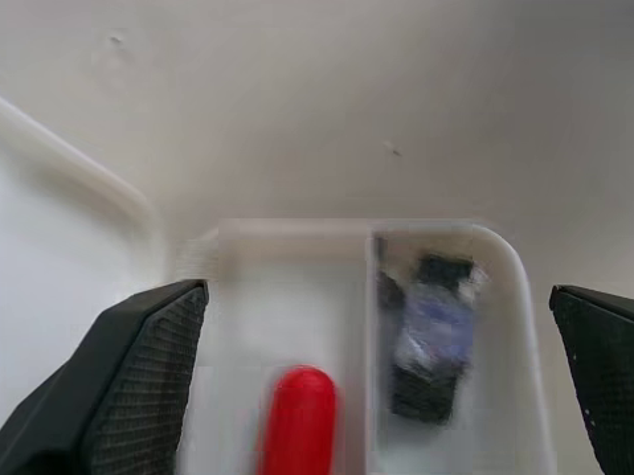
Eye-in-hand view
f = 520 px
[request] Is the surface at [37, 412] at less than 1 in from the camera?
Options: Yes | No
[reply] No
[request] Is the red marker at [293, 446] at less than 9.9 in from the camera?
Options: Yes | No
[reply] Yes
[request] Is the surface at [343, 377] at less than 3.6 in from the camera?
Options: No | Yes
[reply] No
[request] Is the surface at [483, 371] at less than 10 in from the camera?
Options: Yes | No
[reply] Yes
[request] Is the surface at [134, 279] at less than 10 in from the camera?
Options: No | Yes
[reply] Yes
